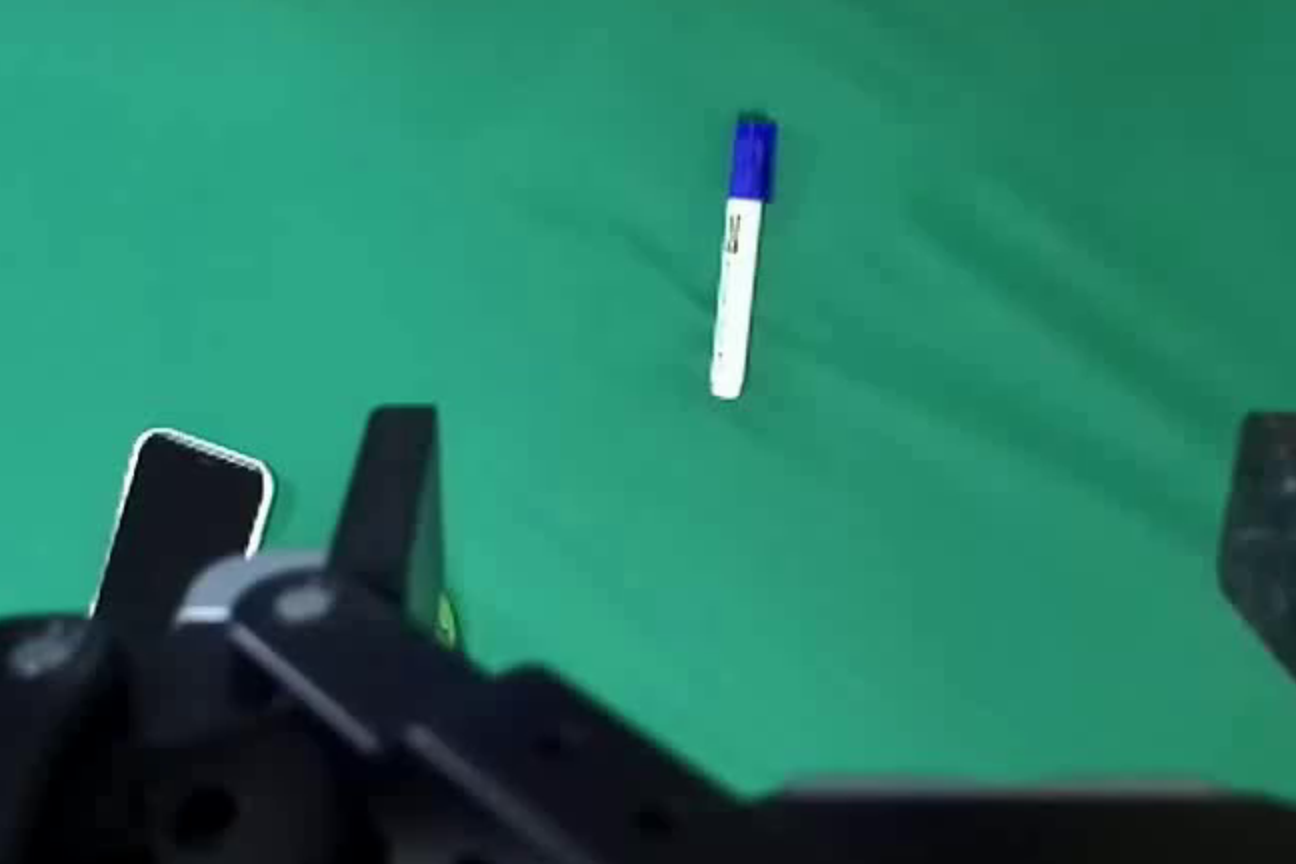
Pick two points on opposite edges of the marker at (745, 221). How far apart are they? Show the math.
True size: about 13.6 cm
Opposite edges: (727, 399), (757, 117)
Size in pixels = sqrt((757 - 727)^2 + (399 - 117)^2) = 284 px
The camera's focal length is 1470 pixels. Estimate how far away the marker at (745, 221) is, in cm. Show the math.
Depth = focal length * true size / size in pixels = 1470 * 13.6 / 284 = 70.4 cm
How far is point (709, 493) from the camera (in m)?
0.724
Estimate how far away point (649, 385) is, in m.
0.720
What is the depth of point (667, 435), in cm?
72.2
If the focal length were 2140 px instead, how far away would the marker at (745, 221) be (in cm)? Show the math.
Depth = focal length * true size / size in pixels = 2140 * 13.6 / 284 = 102.5 cm
